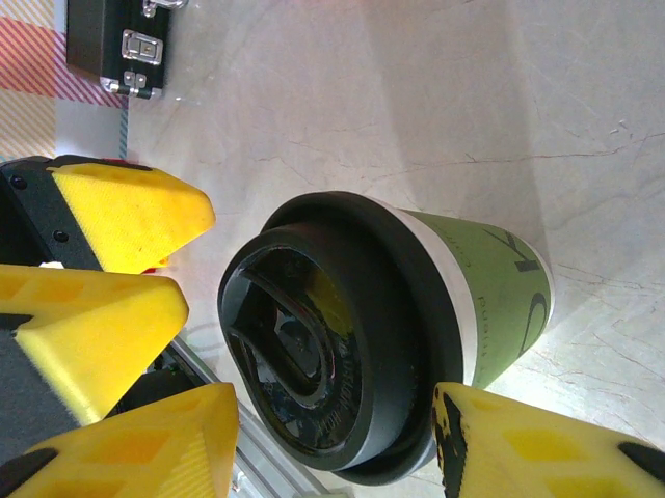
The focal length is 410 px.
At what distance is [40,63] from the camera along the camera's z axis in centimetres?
55.0

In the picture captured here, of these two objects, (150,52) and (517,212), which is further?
(150,52)

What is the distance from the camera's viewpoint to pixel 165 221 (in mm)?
175

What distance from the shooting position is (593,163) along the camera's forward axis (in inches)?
6.64

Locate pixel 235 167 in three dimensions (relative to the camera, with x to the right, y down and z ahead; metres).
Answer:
(-0.084, -0.076, 0.372)

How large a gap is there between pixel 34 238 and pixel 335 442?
154 mm

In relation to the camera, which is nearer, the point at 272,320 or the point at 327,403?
the point at 327,403

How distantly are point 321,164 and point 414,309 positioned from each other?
0.207m

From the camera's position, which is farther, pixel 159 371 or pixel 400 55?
pixel 159 371

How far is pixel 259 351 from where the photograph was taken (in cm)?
12.6

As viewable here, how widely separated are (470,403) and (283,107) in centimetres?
28.4

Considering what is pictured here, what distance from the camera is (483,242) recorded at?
133 mm

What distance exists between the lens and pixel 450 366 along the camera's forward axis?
0.311ft

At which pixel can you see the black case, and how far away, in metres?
(100, 32), 0.421 metres

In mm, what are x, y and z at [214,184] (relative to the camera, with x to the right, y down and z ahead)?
(-112, -66, 403)

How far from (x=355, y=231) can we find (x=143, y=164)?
50.9 cm

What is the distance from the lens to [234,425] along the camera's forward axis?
0.299ft

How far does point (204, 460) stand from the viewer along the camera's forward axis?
0.072 metres
